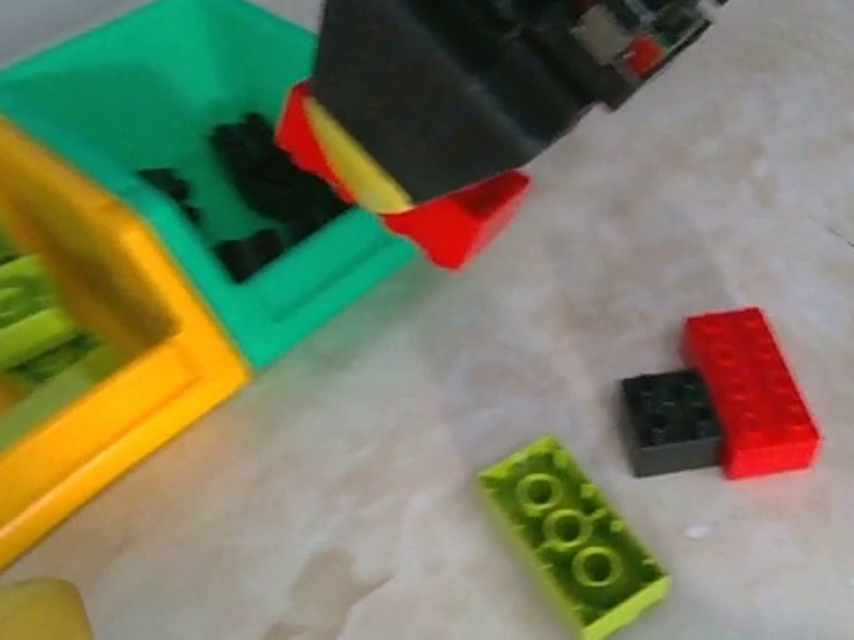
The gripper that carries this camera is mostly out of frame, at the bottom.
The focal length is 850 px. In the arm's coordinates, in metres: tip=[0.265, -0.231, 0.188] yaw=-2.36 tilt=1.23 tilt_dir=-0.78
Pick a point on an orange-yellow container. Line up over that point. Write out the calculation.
Orange-yellow container: pixel (119, 282)
Going straight down, the gripper lands: below the picture
Offset right in the picture ≈ -0.153 m
Offset up in the picture ≈ 0.195 m
Picture right, in the arm's axes = (cos(yaw), sin(yaw)) = (cos(-2.36), sin(-2.36)) = (-0.710, -0.704)
Picture up, in the arm's axes = (-sin(yaw), cos(yaw)) = (0.704, -0.710)
Move = offset right × picture right + offset up × picture up = -0.153 × (-0.710, -0.704) + 0.195 × (0.704, -0.710) = (0.246, -0.031) m
Goal = tip + move = (0.265, -0.231) + (0.246, -0.031) = (0.511, -0.262) m
Length of the move = √(0.246² + (-0.031)²) = 0.248 m
Lined up to begin with (within 0.02 m)? 0.248 ≥ 0.02, so no
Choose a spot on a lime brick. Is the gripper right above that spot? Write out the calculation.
Lime brick: pixel (595, 571)
Going straight down, the gripper lands: below the picture
Offset right in the picture ≈ 0.023 m
Offset up in the picture ≈ 0.091 m
Picture right, in the arm's axes = (cos(yaw), sin(yaw)) = (cos(-2.36), sin(-2.36)) = (-0.710, -0.704)
Picture up, in the arm's axes = (-sin(yaw), cos(yaw)) = (0.704, -0.710)
Move = offset right × picture right + offset up × picture up = 0.023 × (-0.710, -0.704) + 0.091 × (0.704, -0.710) = (0.048, -0.081) m
Goal = tip + move = (0.265, -0.231) + (0.048, -0.081) = (0.313, -0.312) m
Length of the move = √(0.048² + (-0.081)²) = 0.094 m
Lined up (within 0.02 m)? 0.094 ≥ 0.02, so no
